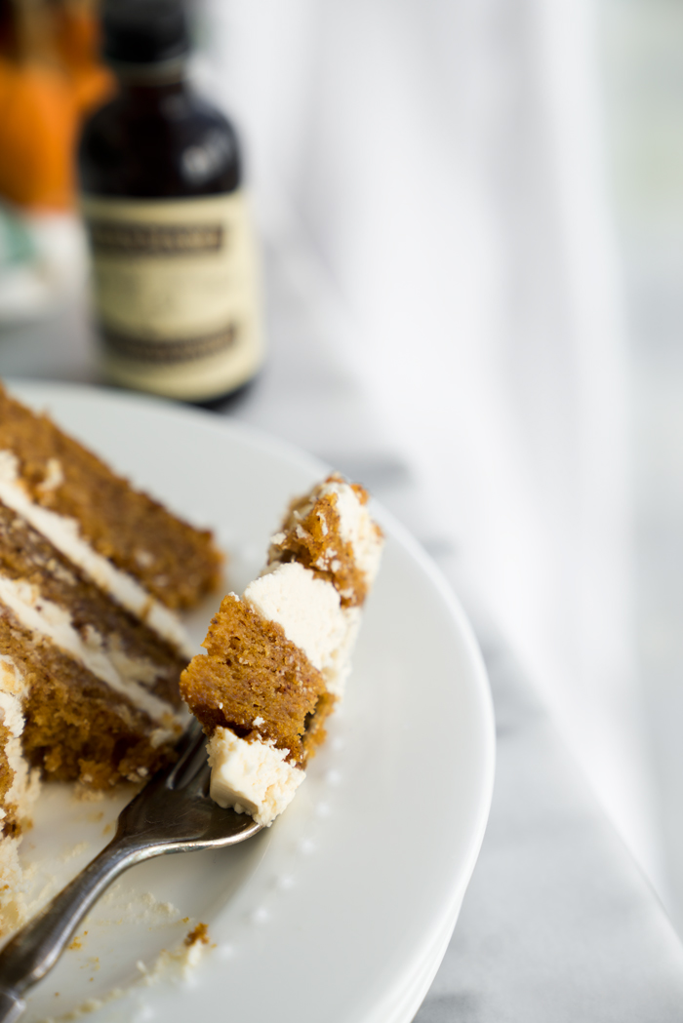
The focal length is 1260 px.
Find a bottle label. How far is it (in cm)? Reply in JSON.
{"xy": [177, 293], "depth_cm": 31.7}
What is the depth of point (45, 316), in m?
0.405
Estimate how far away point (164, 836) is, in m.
0.201
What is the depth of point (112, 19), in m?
0.283
